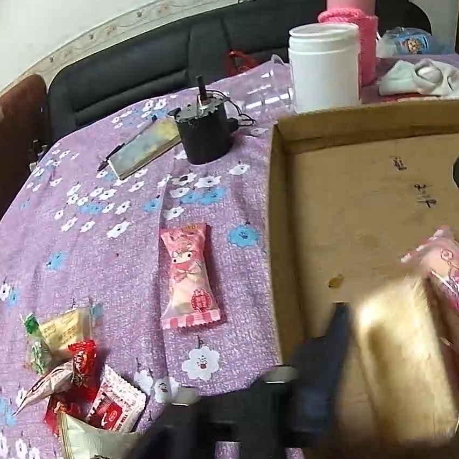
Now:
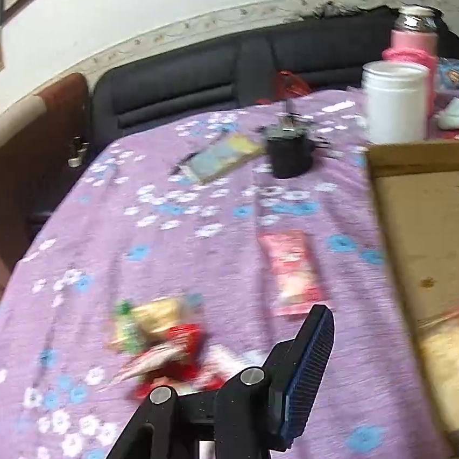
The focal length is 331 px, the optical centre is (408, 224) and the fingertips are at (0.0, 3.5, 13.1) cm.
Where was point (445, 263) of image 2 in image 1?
[361, 256]
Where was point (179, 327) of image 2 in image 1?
[79, 344]
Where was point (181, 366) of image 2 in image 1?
[80, 387]
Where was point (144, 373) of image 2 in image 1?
[47, 396]
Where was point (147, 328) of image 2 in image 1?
[53, 346]
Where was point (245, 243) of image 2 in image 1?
[147, 242]
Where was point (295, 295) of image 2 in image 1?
[183, 303]
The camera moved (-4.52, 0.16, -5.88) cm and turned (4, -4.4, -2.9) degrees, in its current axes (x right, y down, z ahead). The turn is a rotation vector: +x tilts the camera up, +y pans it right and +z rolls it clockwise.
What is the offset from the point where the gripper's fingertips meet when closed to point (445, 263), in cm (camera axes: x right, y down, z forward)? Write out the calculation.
Match in image 1: (361, 256)
Lens distortion: small
Without the rotation = (361, 256) rotated by (-4, 4.4, 2.9) degrees = (384, 277)
Parallax in x = 384 - 445 = -61 px
Pixels from centre = 384 - 408 = -24 px
Depth = (focal length * move right - pixels from centre * move ahead) / parallax = (331 * (-4.52) - (-24) * (-5.88)) / (-61) = (-1496.12 - 141.12) / (-61) = -1637.24 / (-61) = 26.8 cm
Right of the camera = (x - centre x) * depth / focal length = (445 - 408) * 26.8 / 331 = 3.0 cm
Down from the camera = (y - centre y) * depth / focal length = (263 - 224) * 26.8 / 331 = 3.2 cm
From the fingertips = (right, down, depth) - fingertips = (3.0, 3.2, 26.8) - (0.0, 3.5, 13.1) = (3.0, -0.3, 13.7) cm
Between the fingers? no
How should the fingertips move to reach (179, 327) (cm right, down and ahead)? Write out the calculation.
Match in image 1: (79, 344)
Lens distortion: too large to triangulate
Depth ≈ 19.6 cm
Right of the camera ≈ -17.2 cm
Down from the camera ≈ 7.7 cm
From the fingertips = (right, down, depth) - fingertips = (-17.2, 7.7, 19.6) - (0.0, 3.5, 13.1) = (-17.2, 4.2, 6.5) cm
Between the fingers? no
